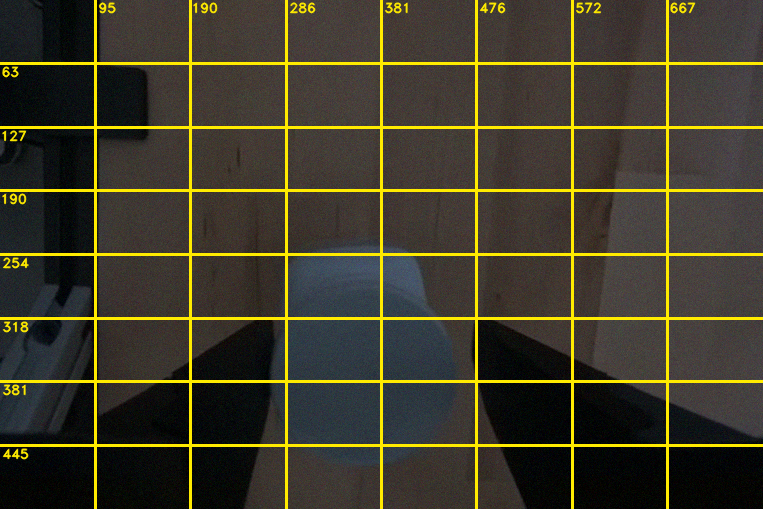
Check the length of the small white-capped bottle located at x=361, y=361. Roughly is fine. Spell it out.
five centimetres
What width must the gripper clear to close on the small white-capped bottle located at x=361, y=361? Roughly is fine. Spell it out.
four centimetres
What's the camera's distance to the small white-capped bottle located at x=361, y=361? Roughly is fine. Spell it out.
nine centimetres
